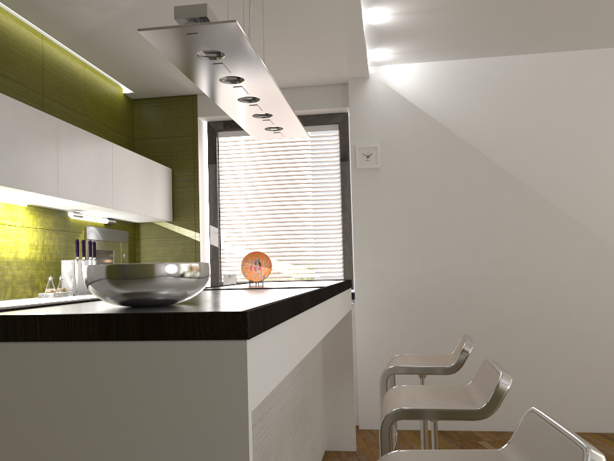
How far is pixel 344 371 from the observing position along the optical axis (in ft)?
13.1

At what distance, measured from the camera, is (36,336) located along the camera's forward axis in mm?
1191

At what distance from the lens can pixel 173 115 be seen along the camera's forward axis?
4.95 m

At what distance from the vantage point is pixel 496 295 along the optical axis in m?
4.40

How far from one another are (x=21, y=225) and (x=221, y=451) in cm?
276

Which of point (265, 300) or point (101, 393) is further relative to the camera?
point (265, 300)

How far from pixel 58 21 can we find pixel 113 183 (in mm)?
1007

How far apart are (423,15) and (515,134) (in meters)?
1.25

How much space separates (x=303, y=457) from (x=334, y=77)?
9.20 ft

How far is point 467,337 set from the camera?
2952 mm

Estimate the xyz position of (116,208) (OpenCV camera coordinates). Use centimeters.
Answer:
(-124, -14, 389)

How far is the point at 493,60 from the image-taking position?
451cm

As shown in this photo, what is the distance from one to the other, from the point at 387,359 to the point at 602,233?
1.80 m

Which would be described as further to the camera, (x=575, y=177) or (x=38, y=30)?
(x=575, y=177)

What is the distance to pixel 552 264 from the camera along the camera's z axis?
4.36 meters

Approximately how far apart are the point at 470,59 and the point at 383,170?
3.44ft

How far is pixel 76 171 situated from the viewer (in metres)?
3.41

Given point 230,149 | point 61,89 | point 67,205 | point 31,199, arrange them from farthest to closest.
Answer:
point 230,149
point 61,89
point 67,205
point 31,199

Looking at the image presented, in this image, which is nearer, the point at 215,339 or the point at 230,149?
the point at 215,339

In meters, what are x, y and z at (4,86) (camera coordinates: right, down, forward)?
(-1.68, -0.80, 3.32)

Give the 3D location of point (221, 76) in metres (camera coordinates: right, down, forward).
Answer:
(-0.34, -0.61, 2.38)

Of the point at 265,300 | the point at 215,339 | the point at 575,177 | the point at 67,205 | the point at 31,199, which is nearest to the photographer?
the point at 215,339

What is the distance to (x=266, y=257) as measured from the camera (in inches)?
136
